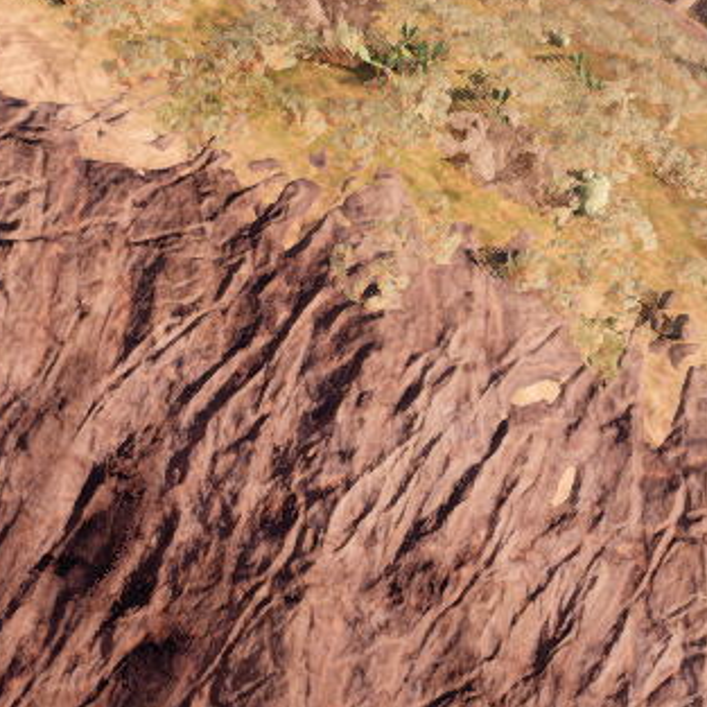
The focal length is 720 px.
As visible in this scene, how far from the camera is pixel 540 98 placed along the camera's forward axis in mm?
8908

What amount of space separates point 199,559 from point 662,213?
20.2 ft

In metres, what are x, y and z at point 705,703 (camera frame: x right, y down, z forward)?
(2.92, 2.89, 5.77)

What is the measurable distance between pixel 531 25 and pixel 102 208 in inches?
282

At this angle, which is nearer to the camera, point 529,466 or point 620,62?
point 529,466

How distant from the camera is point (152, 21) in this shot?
7.87 m

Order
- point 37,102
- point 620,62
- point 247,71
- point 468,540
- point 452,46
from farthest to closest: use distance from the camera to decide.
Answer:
1. point 620,62
2. point 452,46
3. point 247,71
4. point 37,102
5. point 468,540

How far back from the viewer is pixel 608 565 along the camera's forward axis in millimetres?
5949

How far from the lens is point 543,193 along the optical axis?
272 inches

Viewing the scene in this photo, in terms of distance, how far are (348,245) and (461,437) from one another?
1.99m

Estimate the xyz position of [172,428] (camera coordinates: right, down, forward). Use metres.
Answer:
(-1.45, 0.60, 6.17)

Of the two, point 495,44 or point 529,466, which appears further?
point 495,44

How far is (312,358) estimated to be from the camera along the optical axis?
6225 mm

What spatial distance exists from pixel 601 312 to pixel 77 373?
4705 mm

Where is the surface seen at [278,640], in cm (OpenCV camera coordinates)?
(-58, 235, 614)

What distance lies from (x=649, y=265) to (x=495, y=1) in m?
5.63

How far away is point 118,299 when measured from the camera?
247 inches

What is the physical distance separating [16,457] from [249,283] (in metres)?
2.42

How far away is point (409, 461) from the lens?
6100 mm

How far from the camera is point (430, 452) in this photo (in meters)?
6.12

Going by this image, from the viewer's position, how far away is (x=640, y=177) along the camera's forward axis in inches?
335

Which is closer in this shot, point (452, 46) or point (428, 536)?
point (428, 536)

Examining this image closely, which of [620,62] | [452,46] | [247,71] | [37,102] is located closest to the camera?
[37,102]
